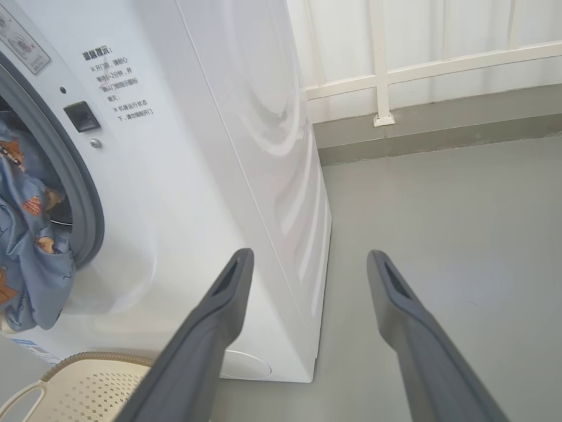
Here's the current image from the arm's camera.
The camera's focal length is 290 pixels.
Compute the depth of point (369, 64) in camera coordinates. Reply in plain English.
In camera coordinates, point (369, 64) has a depth of 858 millimeters.
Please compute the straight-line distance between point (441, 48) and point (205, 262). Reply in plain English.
The Euclidean distance from point (441, 48) to point (205, 262) measures 924 millimeters.
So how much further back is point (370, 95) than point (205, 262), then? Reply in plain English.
Subtracting the depth of point (205, 262) from that of point (370, 95) gives 657 millimeters.
